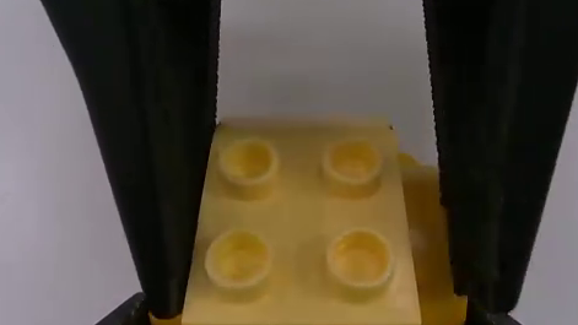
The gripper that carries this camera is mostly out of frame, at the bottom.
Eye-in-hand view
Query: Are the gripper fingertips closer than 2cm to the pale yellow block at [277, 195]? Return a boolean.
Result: false
